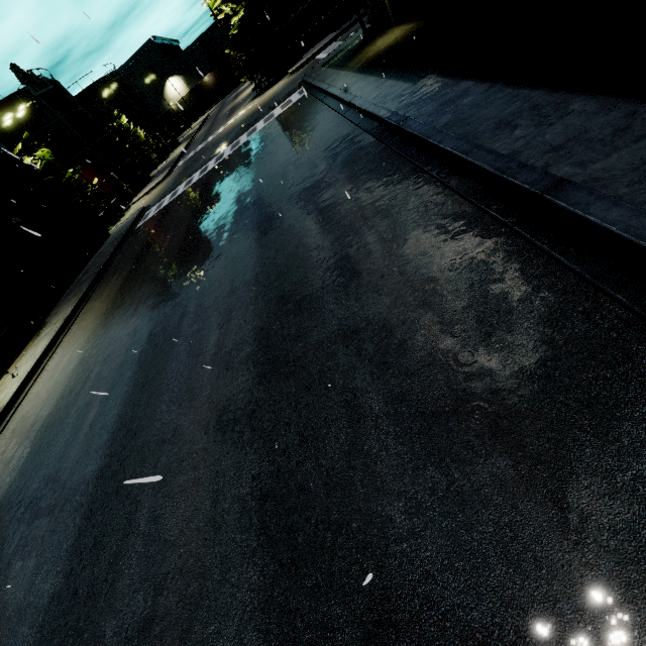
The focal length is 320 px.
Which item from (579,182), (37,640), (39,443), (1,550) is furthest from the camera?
(39,443)

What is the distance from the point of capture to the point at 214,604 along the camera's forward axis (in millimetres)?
3279

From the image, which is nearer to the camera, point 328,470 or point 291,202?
point 328,470

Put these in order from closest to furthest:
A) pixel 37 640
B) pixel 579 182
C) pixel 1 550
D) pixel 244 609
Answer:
pixel 244 609
pixel 579 182
pixel 37 640
pixel 1 550

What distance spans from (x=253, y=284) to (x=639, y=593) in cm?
684

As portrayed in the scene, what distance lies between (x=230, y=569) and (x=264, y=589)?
0.52 metres

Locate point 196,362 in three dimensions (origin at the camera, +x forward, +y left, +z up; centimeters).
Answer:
(650, 255, -80)

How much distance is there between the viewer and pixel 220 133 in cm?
3134

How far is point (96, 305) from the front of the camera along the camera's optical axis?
14492mm

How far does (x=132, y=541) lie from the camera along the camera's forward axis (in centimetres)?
442

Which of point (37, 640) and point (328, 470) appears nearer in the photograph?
point (328, 470)

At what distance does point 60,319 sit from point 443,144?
18034 mm

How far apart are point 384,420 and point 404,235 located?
10.5 ft

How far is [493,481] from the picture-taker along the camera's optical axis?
8.73 feet

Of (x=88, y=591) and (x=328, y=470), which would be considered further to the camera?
(x=88, y=591)

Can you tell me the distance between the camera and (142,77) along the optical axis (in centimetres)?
7219

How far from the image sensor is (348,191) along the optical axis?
7613 mm

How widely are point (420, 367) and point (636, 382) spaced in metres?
1.77

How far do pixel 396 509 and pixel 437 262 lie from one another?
3.17 m

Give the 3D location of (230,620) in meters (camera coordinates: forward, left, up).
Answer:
(3.10, 0.89, -2.85)

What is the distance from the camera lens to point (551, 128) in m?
4.61

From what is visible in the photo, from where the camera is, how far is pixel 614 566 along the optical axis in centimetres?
205

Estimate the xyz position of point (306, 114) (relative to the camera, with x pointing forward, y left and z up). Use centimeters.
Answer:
(1548, 80, 999)
